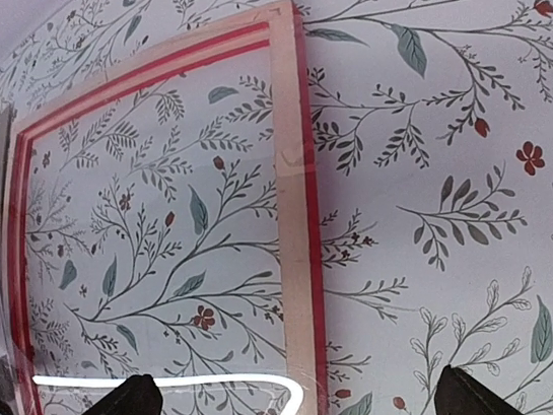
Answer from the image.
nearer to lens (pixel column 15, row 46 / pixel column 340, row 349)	pixel column 340, row 349
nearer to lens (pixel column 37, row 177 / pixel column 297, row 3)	pixel column 297, row 3
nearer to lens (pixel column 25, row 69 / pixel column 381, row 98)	pixel column 381, row 98
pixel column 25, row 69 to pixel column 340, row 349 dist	50 cm
